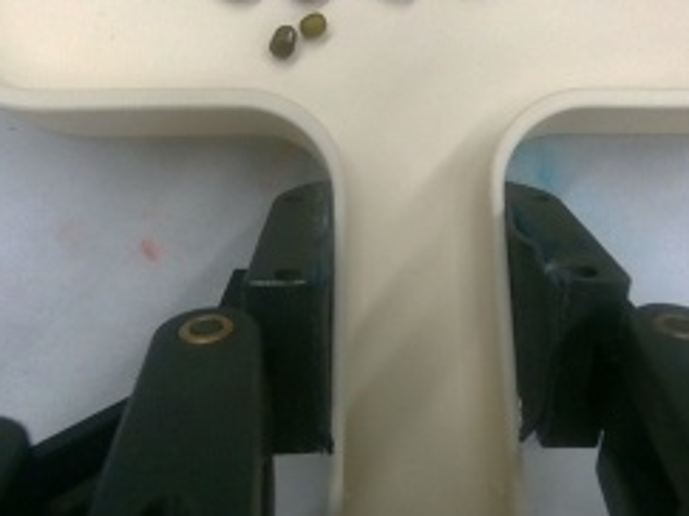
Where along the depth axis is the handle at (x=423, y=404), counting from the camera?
9.5cm
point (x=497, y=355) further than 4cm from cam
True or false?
True
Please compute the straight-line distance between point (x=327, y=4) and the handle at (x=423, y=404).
7.0cm
